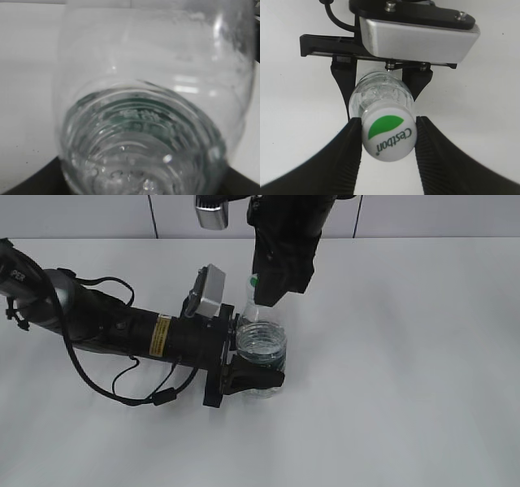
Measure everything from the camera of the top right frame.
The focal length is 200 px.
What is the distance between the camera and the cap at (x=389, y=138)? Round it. approx. 0.11 m
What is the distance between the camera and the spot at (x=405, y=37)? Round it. approx. 0.12 m
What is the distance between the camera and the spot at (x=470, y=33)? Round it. approx. 0.12 m
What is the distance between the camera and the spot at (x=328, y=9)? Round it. approx. 0.20 m
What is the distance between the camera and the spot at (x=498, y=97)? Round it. approx. 0.30 m
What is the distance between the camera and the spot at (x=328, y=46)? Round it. approx. 0.19 m
